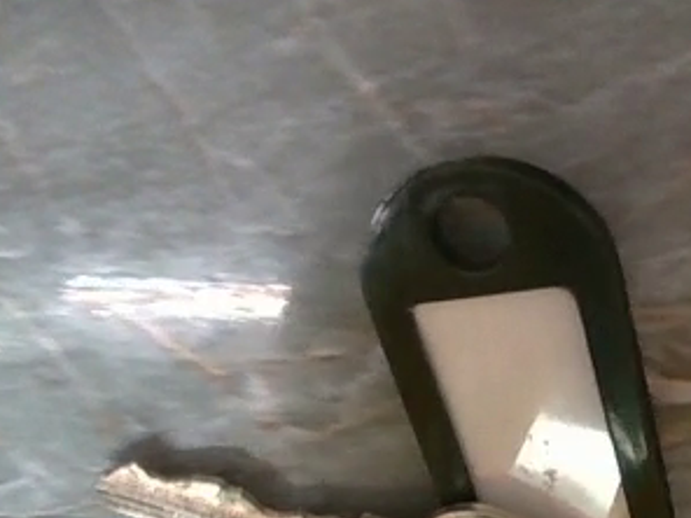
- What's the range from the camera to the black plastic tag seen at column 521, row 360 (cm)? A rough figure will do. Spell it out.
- Eight centimetres
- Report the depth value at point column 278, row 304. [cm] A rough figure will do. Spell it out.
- Nine centimetres
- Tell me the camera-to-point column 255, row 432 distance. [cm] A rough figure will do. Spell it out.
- Nine centimetres
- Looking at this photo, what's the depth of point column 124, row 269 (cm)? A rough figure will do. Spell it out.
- Nine centimetres
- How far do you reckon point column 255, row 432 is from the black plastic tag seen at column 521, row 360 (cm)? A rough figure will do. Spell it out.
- Three centimetres
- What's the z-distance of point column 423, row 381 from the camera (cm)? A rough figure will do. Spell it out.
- Eight centimetres
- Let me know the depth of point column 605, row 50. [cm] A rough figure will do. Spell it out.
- Seven centimetres
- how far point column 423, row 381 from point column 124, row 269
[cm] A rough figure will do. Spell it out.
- Three centimetres
